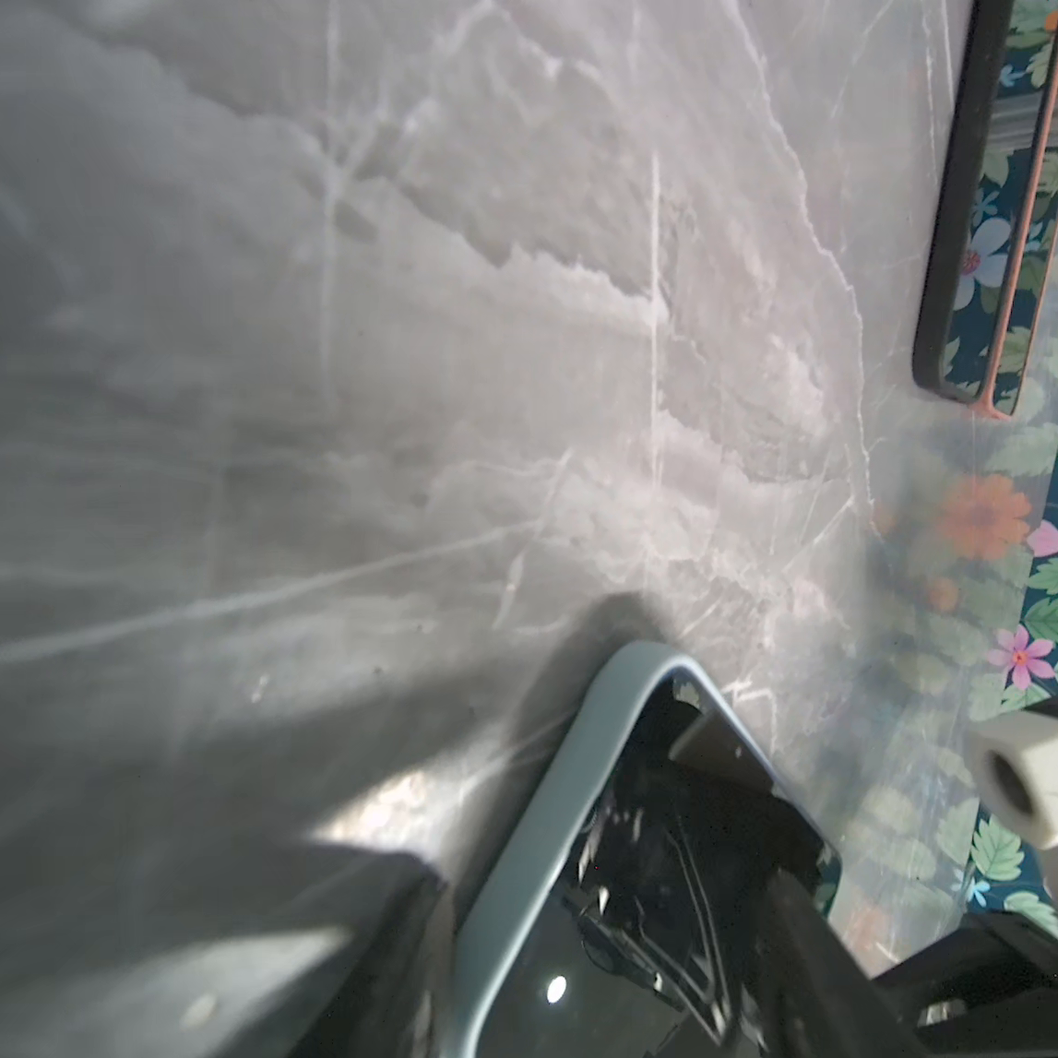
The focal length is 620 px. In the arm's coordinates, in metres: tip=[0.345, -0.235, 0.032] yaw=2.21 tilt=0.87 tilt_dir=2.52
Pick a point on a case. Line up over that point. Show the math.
Case: pixel (527, 863)
Spot straight below the gripper: (567, 890)
Gap right in the image ~ -0.003 m
Gap up in the image ~ 0.004 m
Image right, in the arm's axes = (cos(yaw), sin(yaw)) = (cos(2.21), sin(2.21)) = (-0.597, 0.803)
Image up, in the arm's axes = (-sin(yaw), cos(yaw)) = (-0.803, -0.597)
Move = gap right * image right + gap up * image up = -0.003 * (-0.597, 0.803) + 0.004 * (-0.803, -0.597) = (-0.001, -0.005) m
Target = tip + move = (0.345, -0.235) + (-0.001, -0.005) = (0.344, -0.240) m
Distance to move = sqrt((-0.001)**2 + (-0.005)**2) = 0.005 m
Lined up to begin with (within 0.02 m)? 0.005 < 0.02, so yes
